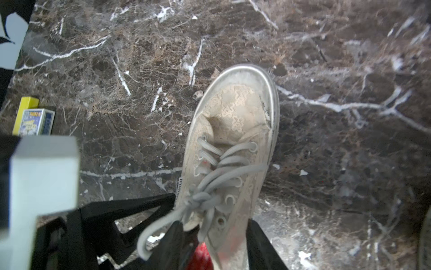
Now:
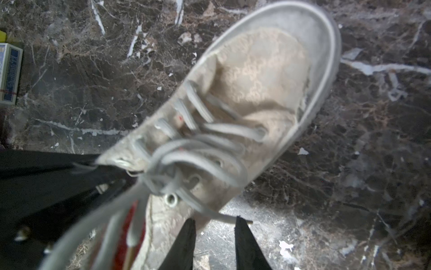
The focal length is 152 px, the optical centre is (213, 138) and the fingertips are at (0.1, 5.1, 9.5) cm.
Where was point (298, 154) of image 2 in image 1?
[300, 175]
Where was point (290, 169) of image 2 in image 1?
[296, 188]
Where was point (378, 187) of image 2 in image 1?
[365, 193]
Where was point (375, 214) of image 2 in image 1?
[368, 216]
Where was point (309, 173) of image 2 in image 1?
[311, 189]
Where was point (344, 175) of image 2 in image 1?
[338, 187]
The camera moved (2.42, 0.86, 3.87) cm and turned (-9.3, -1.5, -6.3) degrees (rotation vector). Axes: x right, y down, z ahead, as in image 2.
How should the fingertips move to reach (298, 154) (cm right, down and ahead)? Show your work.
In image 1: (300, 175)
Lens distortion: small
Corrected for the turn = (300, 175) rotated by (9.3, 1.5, 6.3) degrees = (299, 159)
Disparity in y = 159 − 154 = 5 px, too small to triangulate
Estimated depth ≈ 13.4 cm
Right of the camera ≈ 7.6 cm
Down from the camera ≈ 1.3 cm
Offset = (right, down, depth) − fingertips = (7.6, 1.3, 13.4) − (0.1, 5.1, 9.5) = (7.5, -3.8, 3.9) cm
Between the fingers? no
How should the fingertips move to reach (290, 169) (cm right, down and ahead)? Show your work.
In image 1: (296, 188)
Lens distortion: small
Corrected for the turn = (296, 188) rotated by (9.3, 1.5, 6.3) degrees = (293, 171)
Disparity in x = 293 − 290 = 3 px, too small to triangulate
Estimated depth ≈ 13.5 cm
Right of the camera ≈ 6.9 cm
Down from the camera ≈ 2.6 cm
Offset = (right, down, depth) − fingertips = (6.9, 2.6, 13.5) − (0.1, 5.1, 9.5) = (6.8, -2.5, 4.0) cm
Between the fingers? no
